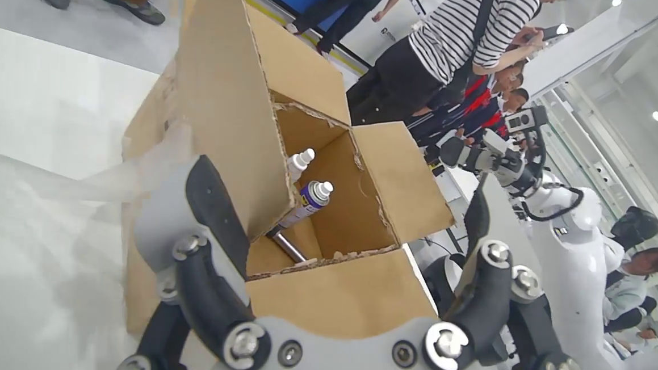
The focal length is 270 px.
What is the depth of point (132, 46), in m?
1.196
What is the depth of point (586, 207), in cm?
43.5
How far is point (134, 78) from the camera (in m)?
0.397
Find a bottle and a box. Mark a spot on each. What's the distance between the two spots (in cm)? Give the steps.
Bottle: pixel (297, 163), depth ≈ 38.9 cm
Box: pixel (294, 97), depth ≈ 39.4 cm
Offset in the image plane ≈ 9.7 cm
Depth offset = 39.4 - 38.9 = 0.5 cm
Straight-line distance = √(offset in the image plane² + depth offset²) = √(9.7² + 0.5²) = 9.7 cm
